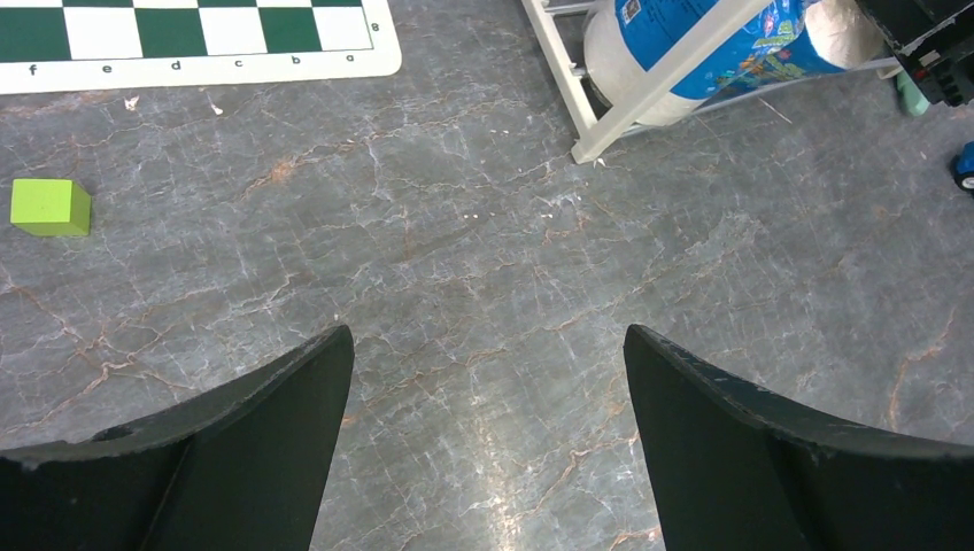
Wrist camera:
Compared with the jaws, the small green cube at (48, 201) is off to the left.
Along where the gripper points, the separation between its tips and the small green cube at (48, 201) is 11.7 cm.
